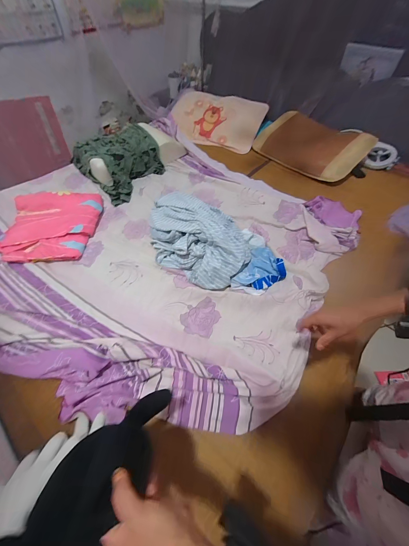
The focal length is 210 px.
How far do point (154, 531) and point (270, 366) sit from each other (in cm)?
46.8

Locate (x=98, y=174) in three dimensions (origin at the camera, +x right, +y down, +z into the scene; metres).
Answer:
(-0.574, -0.533, 1.156)

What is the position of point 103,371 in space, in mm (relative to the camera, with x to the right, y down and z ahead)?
(-306, 297, 645)

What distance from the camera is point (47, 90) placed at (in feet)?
5.107

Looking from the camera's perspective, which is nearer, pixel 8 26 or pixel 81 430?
pixel 81 430

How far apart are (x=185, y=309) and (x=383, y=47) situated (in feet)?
6.323

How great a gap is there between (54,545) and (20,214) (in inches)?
45.68

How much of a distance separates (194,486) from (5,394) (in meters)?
0.566

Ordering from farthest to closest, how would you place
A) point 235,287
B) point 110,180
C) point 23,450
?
point 110,180
point 235,287
point 23,450

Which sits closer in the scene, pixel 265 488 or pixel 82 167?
pixel 265 488

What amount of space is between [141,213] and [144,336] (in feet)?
2.266

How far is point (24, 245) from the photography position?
0.892 meters

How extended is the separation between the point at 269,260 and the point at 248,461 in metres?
0.646

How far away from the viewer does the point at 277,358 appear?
65.2cm

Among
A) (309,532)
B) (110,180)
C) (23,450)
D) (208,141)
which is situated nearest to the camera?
(309,532)

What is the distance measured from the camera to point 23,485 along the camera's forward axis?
355mm

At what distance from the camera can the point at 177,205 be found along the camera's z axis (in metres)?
1.006

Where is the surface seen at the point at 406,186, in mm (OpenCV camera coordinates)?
(1192, -507, 1258)

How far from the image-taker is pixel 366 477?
46.6 cm

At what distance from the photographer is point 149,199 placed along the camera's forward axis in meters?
1.185

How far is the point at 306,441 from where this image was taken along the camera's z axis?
603 millimetres

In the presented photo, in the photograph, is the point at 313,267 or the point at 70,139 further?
the point at 70,139

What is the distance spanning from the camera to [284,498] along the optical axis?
19.39 inches
